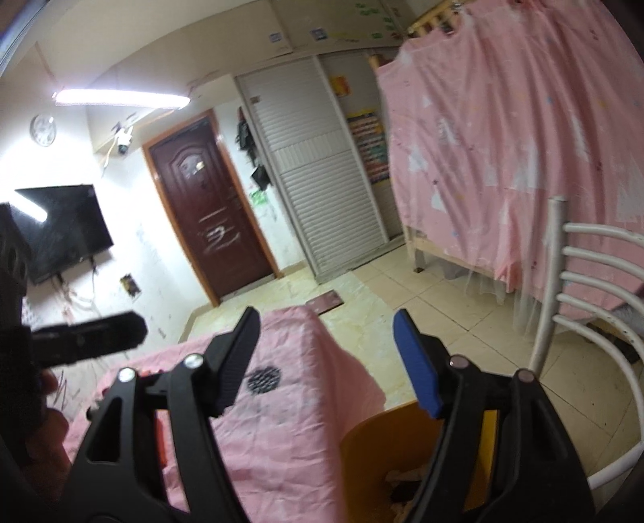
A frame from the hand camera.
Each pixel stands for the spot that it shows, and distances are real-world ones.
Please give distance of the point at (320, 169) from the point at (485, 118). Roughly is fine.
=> 143 cm
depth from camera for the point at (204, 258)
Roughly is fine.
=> 256 cm
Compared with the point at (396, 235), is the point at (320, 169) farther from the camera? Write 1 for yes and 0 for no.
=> 0
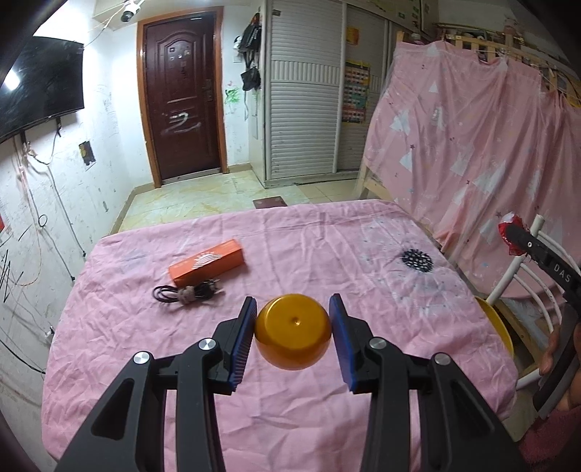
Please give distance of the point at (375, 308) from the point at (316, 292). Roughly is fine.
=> 7 cm
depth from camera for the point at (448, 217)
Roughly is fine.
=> 106 cm
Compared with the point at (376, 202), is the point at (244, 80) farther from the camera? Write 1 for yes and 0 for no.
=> 1
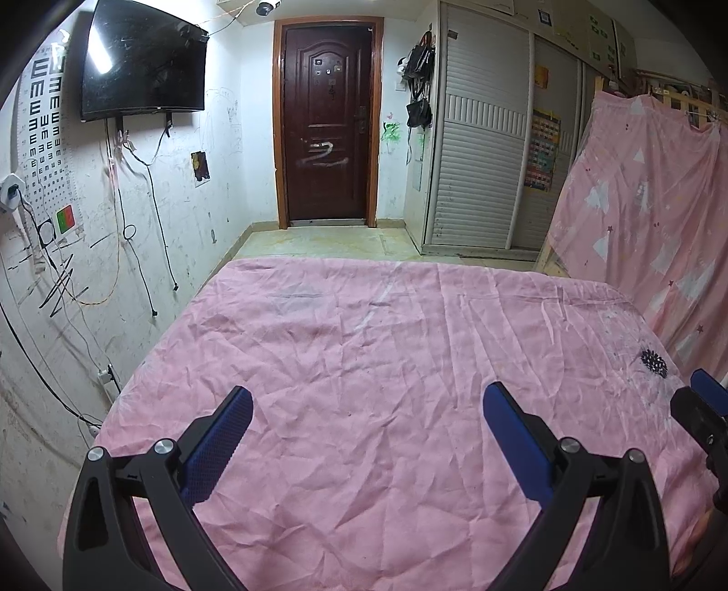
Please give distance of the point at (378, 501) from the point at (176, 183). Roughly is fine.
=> 161 cm
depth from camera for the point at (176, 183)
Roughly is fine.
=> 111 cm
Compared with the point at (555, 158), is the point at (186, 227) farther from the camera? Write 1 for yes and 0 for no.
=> 0
